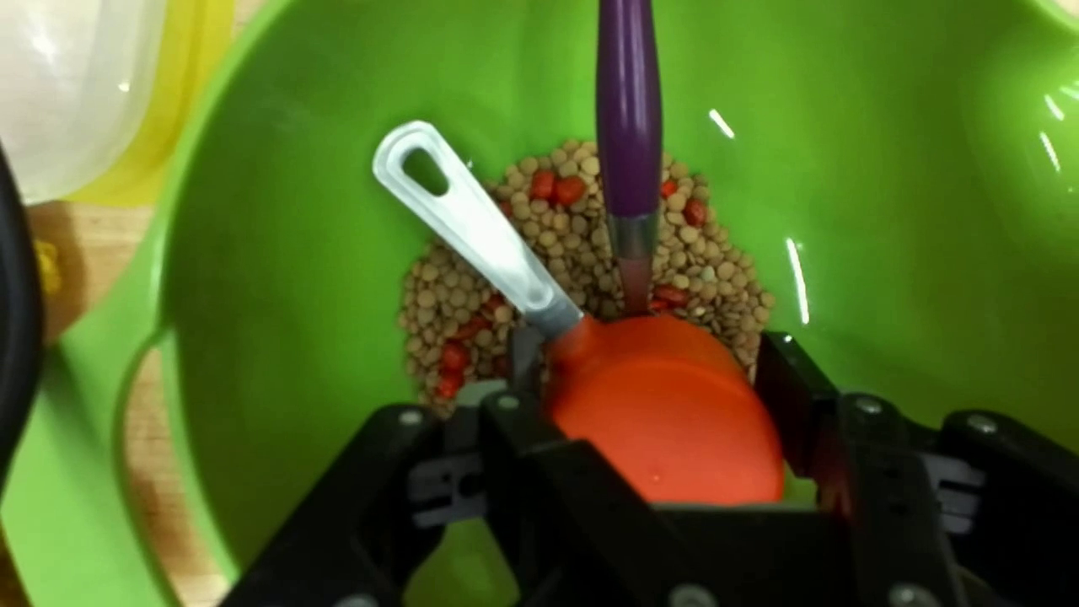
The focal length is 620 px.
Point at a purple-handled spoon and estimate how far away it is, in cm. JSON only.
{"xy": [627, 70], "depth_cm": 12.9}
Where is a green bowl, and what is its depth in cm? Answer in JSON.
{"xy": [889, 157], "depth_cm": 15.8}
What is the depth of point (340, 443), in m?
0.163
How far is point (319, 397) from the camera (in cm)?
15.9
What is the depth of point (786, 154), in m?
0.177
